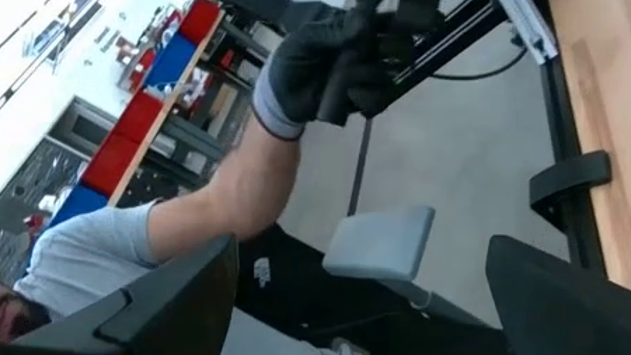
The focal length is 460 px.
Distance from camera to the surface at (358,163): does it exceed 100 centimeters?
=> Yes
Depth-wise, the surface at (366,28) or the surface at (354,293): which comes first? Answer in a sentence.
=> Of the surface at (366,28) and the surface at (354,293), nearest the camera position is the surface at (366,28).
How far away from the viewer does the surface at (167,101) sit? Answer in a sentence.
=> In camera coordinates, the surface at (167,101) has a depth of 314.9 centimeters.
Compare the depth of the surface at (553,347) and the surface at (32,312). Which is farther? Answer in a sentence.
=> Of the surface at (553,347) and the surface at (32,312), the camera is farther from the surface at (32,312).
Along the viewing direction, how far away is the surface at (177,51)? Answer in a sentence.
=> The surface at (177,51) has a depth from the camera of 337.5 centimeters.
